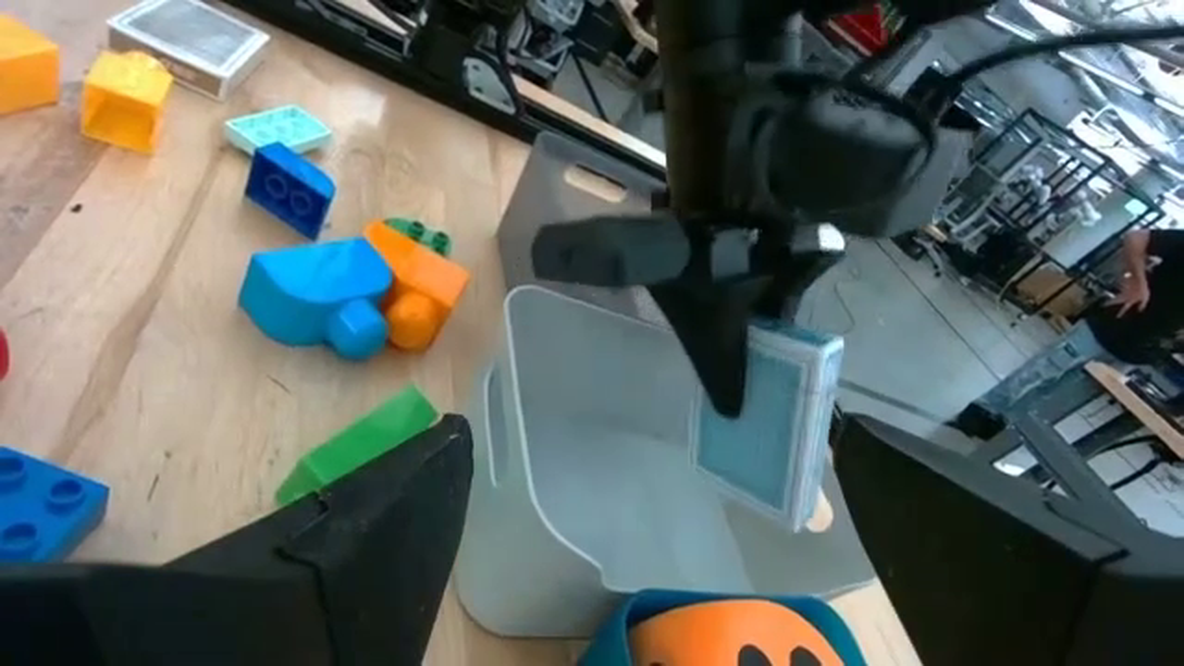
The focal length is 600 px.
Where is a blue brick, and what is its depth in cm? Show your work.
Pixel: (289, 185)
Endpoints: (252, 163), (326, 211)
Apparent span = sqrt((326 - 252)**2 + (211 - 163)**2) = 88 px
Actual span ~ 4.8 cm
Distance from the camera = focal length * actual span / apparent span = 600 * 4.8 / 88 = 32.7 cm
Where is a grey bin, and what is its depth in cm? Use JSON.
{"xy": [602, 520], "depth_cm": 31.1}
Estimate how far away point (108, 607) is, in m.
0.04
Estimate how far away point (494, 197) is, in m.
0.50
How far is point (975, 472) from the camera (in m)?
0.08
